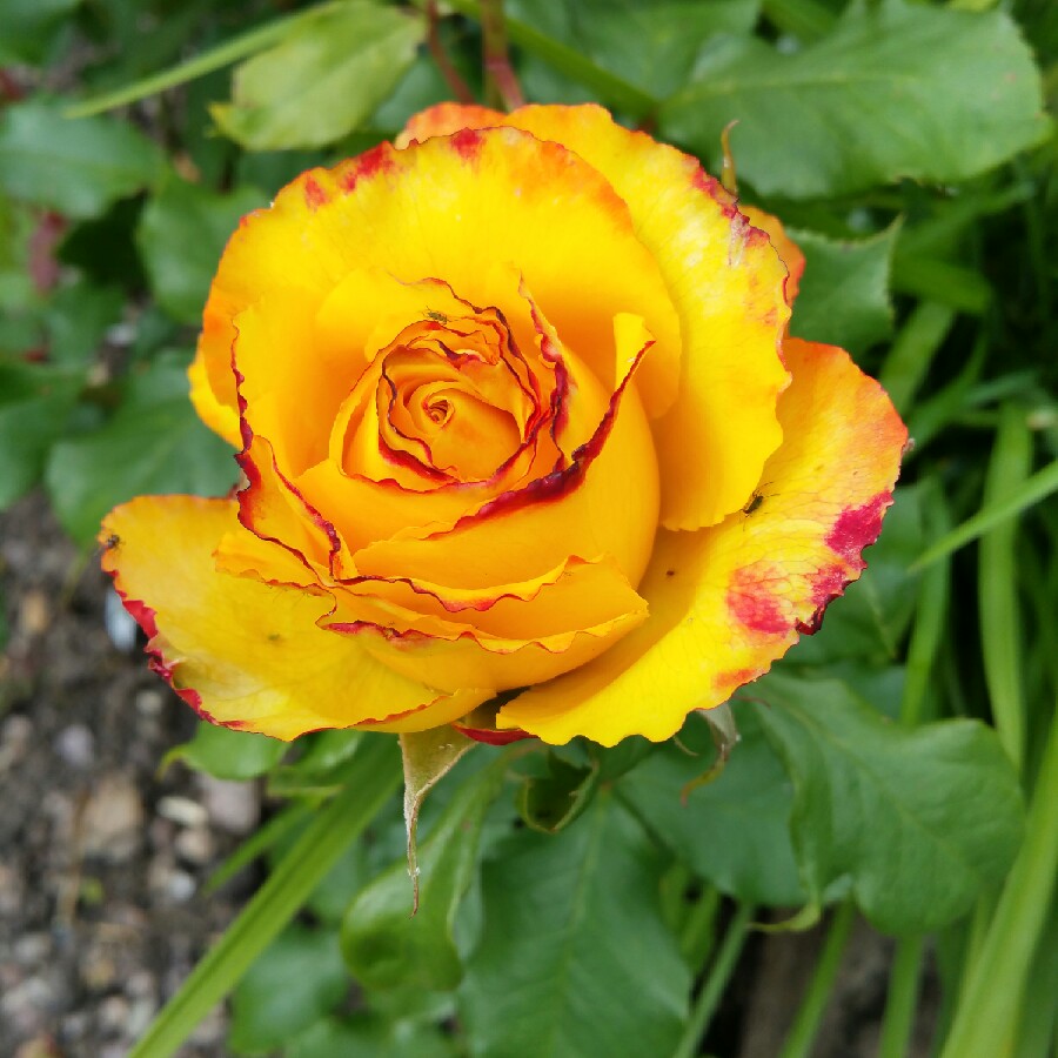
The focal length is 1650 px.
sensor-to-yellow rose at (507, 446) distance ... 18.7 cm.
the green leaf at (894, 804) z-depth ... 23.4 cm.
spatial distance the outer petal at (452, 245) to the yellow rose at (507, 446) ... 2.6 cm.
the spot at (261, 603) → the green leaf at (894, 804) length ... 9.5 cm.
direct distance the spot at (743, 442)–the blade of grass at (1005, 584) ... 9.9 cm.
the blade of grass at (1005, 584) depth ... 26.8 cm.
the spot at (261, 603) z-depth ... 20.2 cm.
